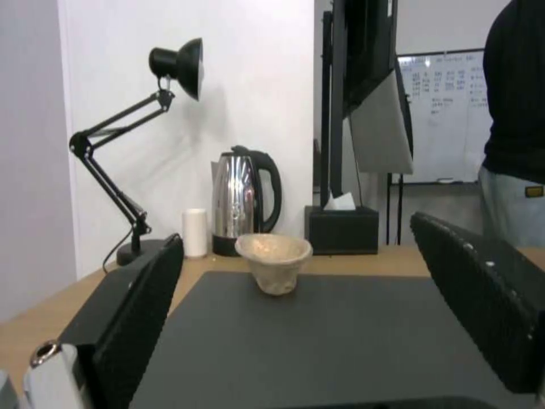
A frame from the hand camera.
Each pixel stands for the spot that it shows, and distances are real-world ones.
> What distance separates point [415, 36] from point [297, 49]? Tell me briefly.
~246.6cm
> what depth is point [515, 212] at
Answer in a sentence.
It's 103.9cm away.
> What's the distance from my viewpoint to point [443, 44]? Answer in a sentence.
I'd estimate 265.4cm.
